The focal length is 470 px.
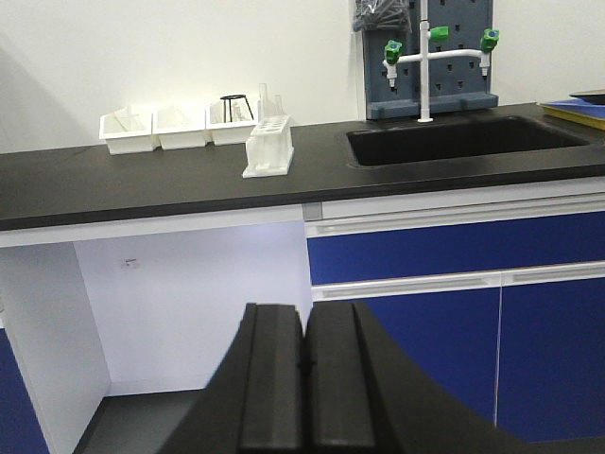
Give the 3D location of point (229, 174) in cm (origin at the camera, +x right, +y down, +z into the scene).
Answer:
(-16.4, -8.2, 104.8)

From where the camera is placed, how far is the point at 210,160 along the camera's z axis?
1212 mm

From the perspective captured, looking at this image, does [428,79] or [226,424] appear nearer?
[226,424]

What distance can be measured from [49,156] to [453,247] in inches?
50.08

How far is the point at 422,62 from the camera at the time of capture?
1.361 meters

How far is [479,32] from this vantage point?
1.457 meters

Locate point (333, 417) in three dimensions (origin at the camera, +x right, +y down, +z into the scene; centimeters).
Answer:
(0.5, 3.4, 7.8)

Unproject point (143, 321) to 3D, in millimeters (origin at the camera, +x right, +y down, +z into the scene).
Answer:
(-465, 322, 1375)

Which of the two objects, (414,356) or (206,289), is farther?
(206,289)

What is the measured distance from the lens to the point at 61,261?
1.233 m

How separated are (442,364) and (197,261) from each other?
0.692 m

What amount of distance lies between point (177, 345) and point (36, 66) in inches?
39.79

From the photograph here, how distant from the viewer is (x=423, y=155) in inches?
54.70

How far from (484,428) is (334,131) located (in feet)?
4.489

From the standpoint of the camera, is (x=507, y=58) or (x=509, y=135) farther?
(x=507, y=58)

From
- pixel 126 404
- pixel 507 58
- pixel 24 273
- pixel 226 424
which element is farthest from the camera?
pixel 507 58

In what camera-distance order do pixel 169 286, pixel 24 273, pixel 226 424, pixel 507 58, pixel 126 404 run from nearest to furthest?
pixel 226 424 → pixel 24 273 → pixel 169 286 → pixel 126 404 → pixel 507 58

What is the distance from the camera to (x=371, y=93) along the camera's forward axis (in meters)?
1.517

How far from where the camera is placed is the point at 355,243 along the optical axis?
931 mm

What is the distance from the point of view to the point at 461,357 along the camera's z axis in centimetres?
101.2

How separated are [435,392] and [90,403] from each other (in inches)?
59.39

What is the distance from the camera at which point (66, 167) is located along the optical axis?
131.0 cm

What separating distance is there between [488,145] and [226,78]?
2.764ft
